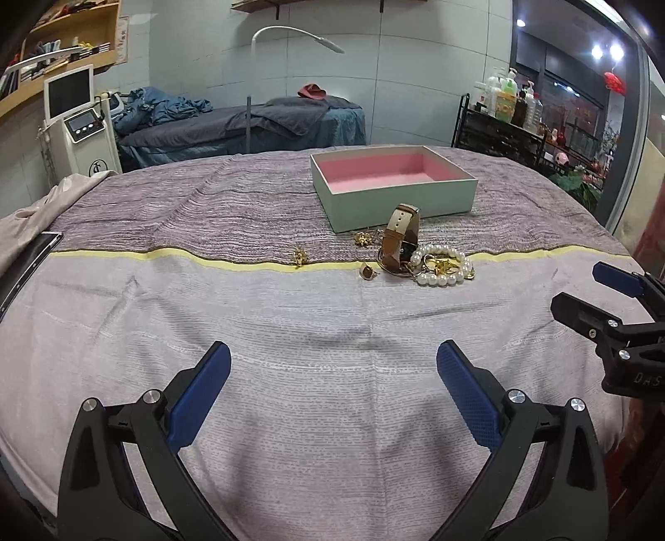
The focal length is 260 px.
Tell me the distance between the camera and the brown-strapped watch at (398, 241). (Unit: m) 0.208 metres
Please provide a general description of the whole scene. Dark gripper jaws with blue pads extend over a fabric-covered surface on which a watch, a pearl strand and small gold-coloured ornaments lie near an open, pink-lined box. Behind it, a bed with dark covers, a white machine with a screen and a shelf of bottles stand in a room with pale panelled walls.
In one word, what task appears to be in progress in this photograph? Organizing
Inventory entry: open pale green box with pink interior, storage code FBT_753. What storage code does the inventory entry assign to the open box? Storage code FBT_753
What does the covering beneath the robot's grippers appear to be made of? It appears to be made of woven fabric.
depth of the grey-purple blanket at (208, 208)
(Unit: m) 0.327 metres
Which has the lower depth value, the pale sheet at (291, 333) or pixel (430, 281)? The pale sheet at (291, 333)
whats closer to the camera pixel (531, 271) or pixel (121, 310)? Pixel (121, 310)
